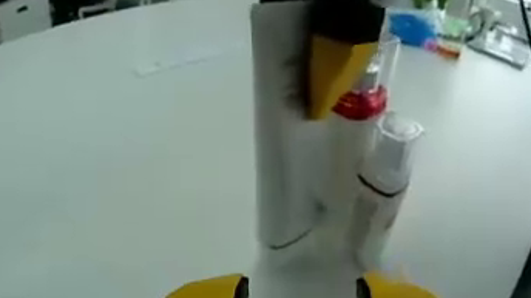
**Can you estimate how wide the white bottle at x=385, y=170 actually is (centimeters)? Roughly is fine.**
3

**Work out how far the white bottle at x=385, y=170 is from the camera's viewpoint. (Unit: centimeters) Roughly is fine.**
19

